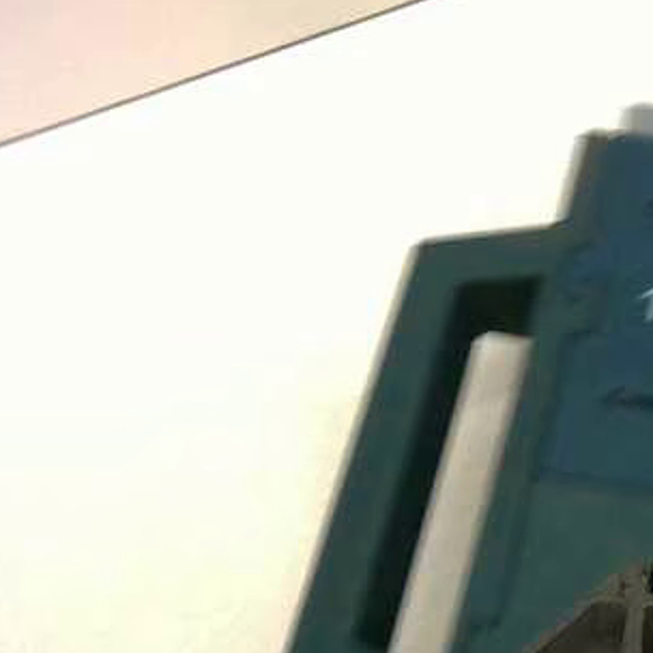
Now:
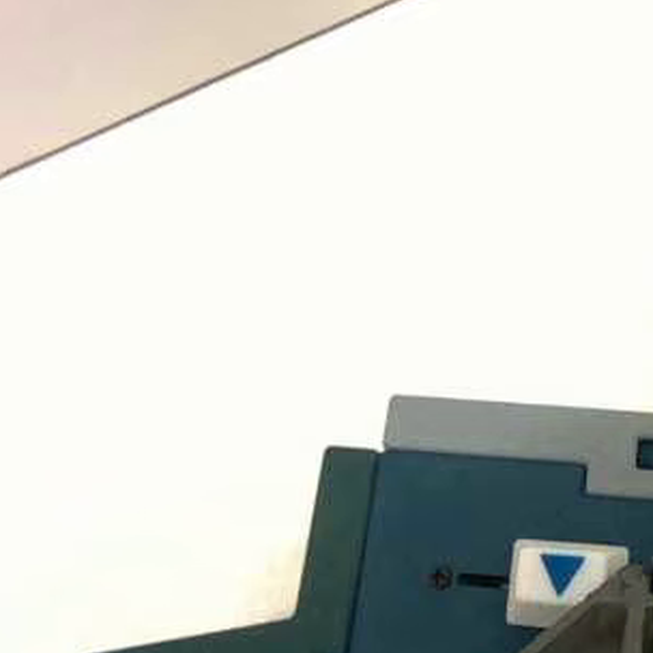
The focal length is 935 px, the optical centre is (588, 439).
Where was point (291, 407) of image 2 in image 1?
[502, 206]
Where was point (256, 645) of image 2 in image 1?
[529, 239]
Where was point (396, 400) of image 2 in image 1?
[629, 106]
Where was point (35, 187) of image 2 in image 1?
[317, 53]
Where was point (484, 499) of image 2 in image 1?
out of view
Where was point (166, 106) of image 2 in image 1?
[419, 2]
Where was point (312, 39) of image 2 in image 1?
out of view
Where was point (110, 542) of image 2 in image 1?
[360, 290]
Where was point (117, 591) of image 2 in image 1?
[363, 323]
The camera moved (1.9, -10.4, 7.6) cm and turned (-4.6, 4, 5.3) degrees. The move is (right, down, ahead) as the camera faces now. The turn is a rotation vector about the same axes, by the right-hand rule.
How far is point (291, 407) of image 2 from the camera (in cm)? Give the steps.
Match in image 1: (502, 206)
Lens distortion: small
With the camera's turn undone = (502, 206) rotated by (4.6, -4, -5.3) degrees = (407, 134)
Disparity in y = 134 - 407 = -273 px
Pixels from centre = 134 - 439 = -305 px
Depth = (focal length * move down - pixels from centre * move ahead) / disparity = (935 * (-10.4) - (-305) * 7.6) / (-273) = (-9724 - (-2318)) / (-273) = -7406 / (-273) = 27.1 cm
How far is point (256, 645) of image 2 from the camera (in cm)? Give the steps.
Match in image 1: (529, 239)
Lens distortion: small
With the camera's turn undone = (529, 239) rotated by (4.6, -4, -5.3) degrees = (439, 167)
Disparity in y = 167 - 645 = -478 px
Pixels from centre = 167 - 439 = -272 px
Depth = (focal length * move down - pixels from centre * move ahead) / disparity = (935 * (-10.4) - (-272) * 7.6) / (-478) = (-9724 - (-2067.2)) / (-478) = -7656.8 / (-478) = 16.0 cm
